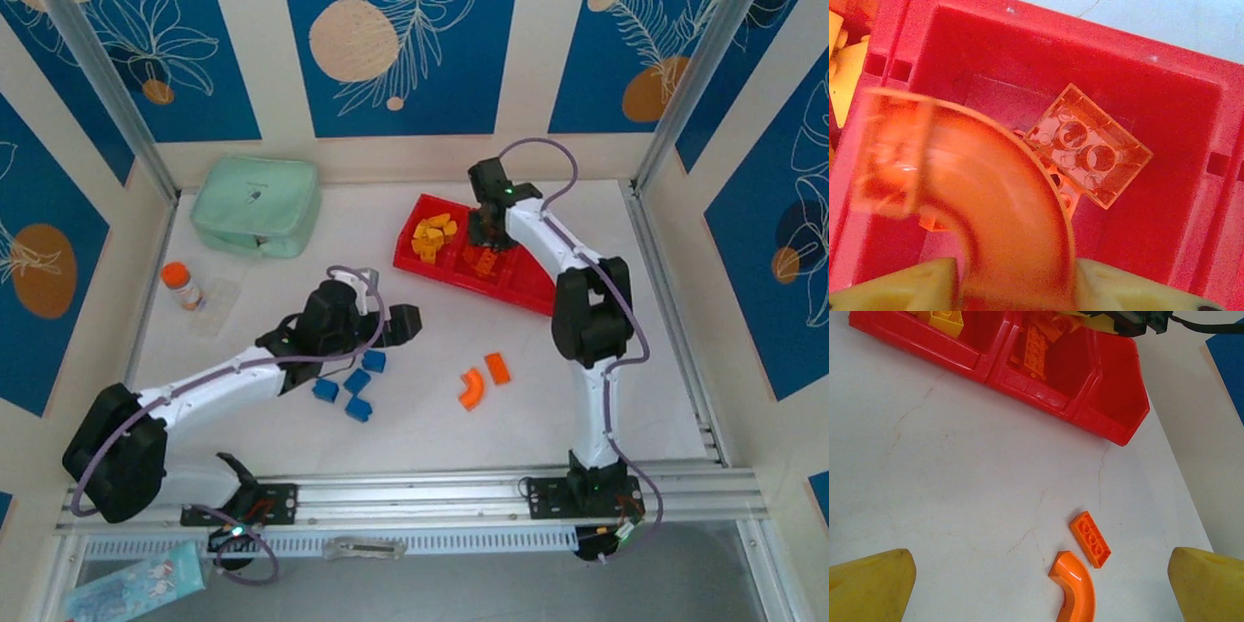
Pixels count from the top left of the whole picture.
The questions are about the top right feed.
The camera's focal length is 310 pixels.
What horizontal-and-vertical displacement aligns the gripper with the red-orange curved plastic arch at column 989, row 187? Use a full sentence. Lining up the fingers on the red-orange curved plastic arch at column 989, row 187 means moving them 0.007 metres to the left and 0.032 metres up.
